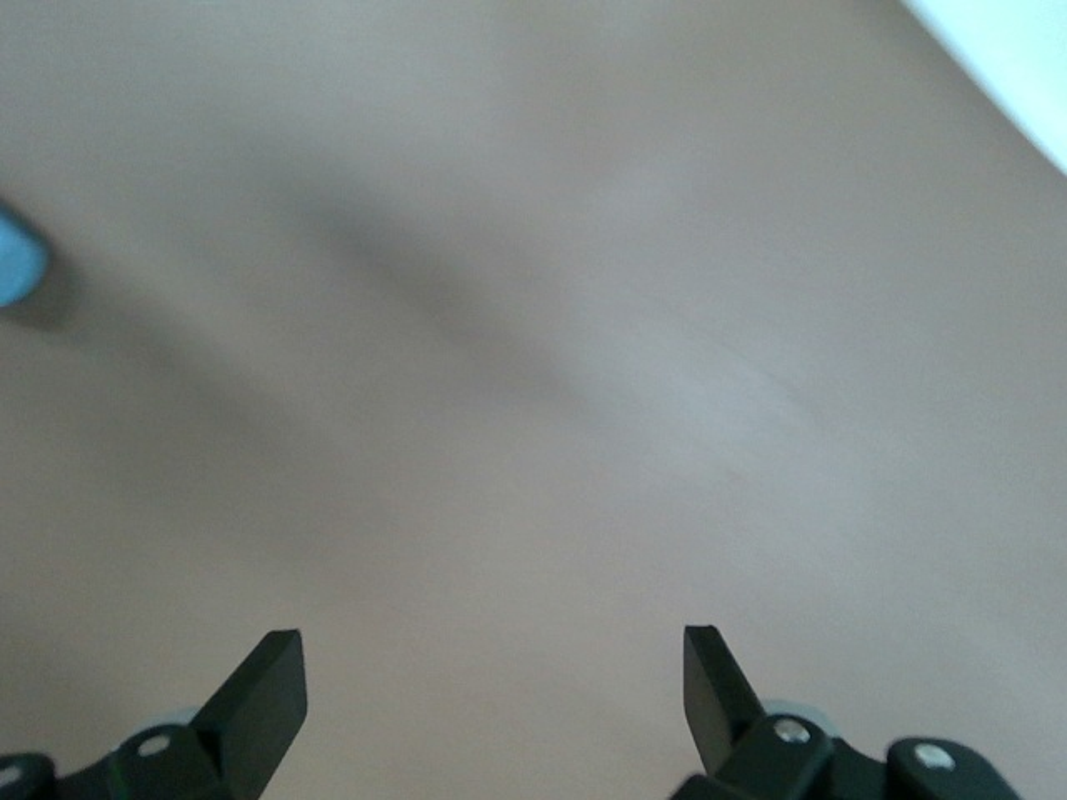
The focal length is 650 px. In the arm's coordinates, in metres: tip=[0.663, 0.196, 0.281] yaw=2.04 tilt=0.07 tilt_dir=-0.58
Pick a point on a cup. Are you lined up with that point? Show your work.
Cup: at (14, 257)
Where the gripper would land: (541, 429)
Error right in the image ≈ -0.334 m
Error up in the image ≈ 0.119 m
Image right, in the arm's axes = (cos(yaw), sin(yaw)) = (cos(2.04), sin(2.04)) = (-0.452, 0.892)
Image up, in the arm's axes = (-sin(yaw), cos(yaw)) = (-0.892, -0.452)
Move = error right × image right + error up × image up = -0.334 × (-0.452, 0.892) + 0.119 × (-0.892, -0.452) = (0.045, -0.352) m
Target = tip + move = (0.663, 0.196) + (0.045, -0.352) = (0.708, -0.156) m
Length of the move = √(0.045² + (-0.352)²) = 0.355 m
Lined up (within 0.02 m)? 0.355 ≥ 0.02, so no
